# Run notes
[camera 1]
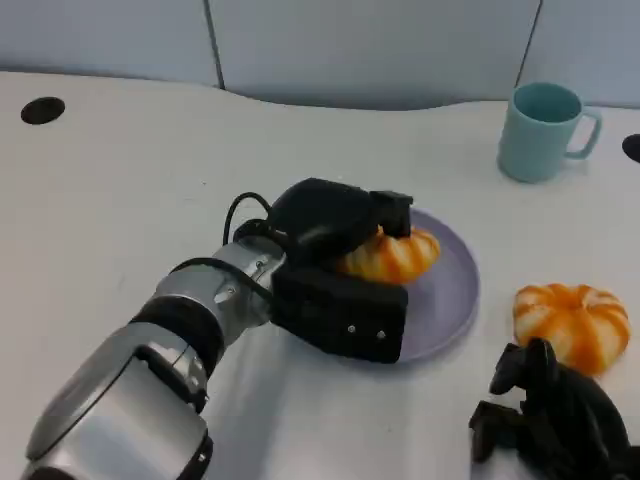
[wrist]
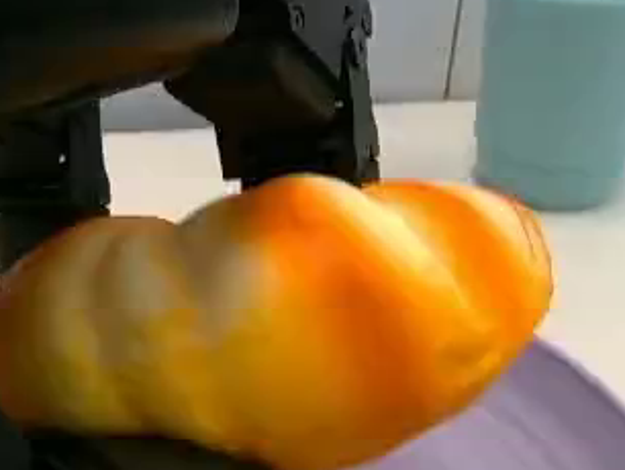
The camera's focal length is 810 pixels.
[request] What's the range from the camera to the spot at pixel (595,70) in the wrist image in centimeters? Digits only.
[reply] 32.8
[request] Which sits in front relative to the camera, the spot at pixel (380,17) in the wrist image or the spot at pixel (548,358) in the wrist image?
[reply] spot at pixel (548,358) in the wrist image
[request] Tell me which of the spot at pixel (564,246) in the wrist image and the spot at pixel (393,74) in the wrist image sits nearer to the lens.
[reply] spot at pixel (564,246) in the wrist image
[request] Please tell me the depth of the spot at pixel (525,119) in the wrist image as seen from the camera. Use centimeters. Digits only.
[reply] 34.9
